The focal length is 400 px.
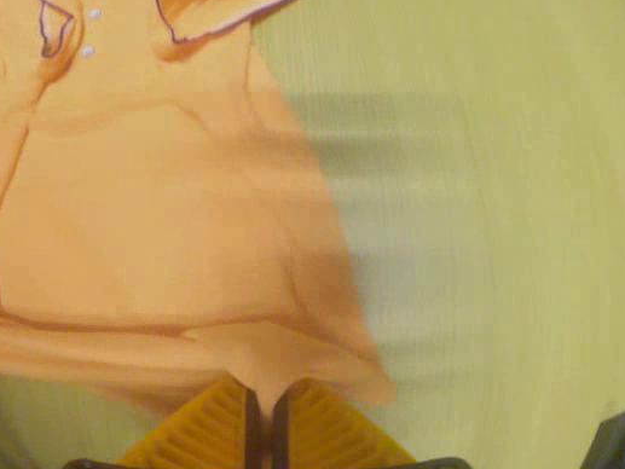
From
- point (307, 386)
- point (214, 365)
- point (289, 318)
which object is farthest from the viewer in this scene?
point (289, 318)

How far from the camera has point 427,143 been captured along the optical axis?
21.7 centimetres

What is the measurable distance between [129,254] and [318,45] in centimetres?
19.0

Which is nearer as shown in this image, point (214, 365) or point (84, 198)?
point (214, 365)

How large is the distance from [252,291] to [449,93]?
0.18 m

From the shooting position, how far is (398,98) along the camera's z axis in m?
0.22

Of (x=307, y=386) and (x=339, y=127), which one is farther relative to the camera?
(x=339, y=127)

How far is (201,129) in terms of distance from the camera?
0.21 meters

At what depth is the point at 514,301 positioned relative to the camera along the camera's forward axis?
0.20m

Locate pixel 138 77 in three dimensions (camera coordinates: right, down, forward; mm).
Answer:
(-112, -116, 217)

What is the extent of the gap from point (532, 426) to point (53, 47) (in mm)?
441

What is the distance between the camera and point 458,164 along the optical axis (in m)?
0.21

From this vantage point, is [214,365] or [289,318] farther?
[289,318]

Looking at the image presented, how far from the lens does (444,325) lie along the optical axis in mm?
201

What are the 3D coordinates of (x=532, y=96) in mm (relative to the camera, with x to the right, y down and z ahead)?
(157, -104, 224)

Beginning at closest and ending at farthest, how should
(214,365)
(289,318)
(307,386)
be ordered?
(307,386), (214,365), (289,318)

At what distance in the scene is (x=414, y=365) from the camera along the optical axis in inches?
7.81

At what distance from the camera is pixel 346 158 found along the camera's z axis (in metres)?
0.21

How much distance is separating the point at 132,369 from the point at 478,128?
0.828ft

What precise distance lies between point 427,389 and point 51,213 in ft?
0.83

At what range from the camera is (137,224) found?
0.20m

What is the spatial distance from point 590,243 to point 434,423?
6.25 inches

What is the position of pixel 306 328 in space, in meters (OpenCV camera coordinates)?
(-0.002, 0.055, 0.194)
